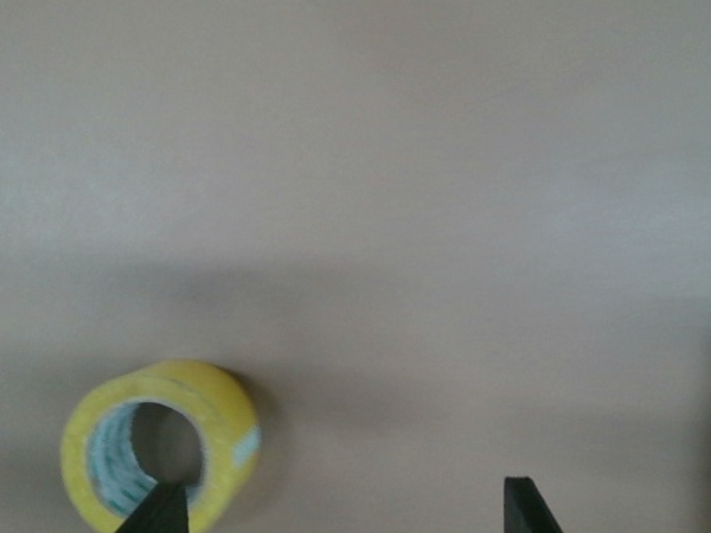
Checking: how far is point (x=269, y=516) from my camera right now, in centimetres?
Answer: About 35.5cm.
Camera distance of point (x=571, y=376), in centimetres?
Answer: About 32.6cm.
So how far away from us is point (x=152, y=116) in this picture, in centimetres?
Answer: About 35.9cm.
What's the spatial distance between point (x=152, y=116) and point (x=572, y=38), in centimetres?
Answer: About 26.7cm.
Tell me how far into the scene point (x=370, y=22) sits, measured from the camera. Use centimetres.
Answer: About 33.8cm.
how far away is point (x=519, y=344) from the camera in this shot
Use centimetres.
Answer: About 33.1cm.
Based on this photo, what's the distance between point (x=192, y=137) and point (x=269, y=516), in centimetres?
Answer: About 25.5cm.
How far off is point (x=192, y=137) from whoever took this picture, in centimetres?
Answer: About 35.6cm.
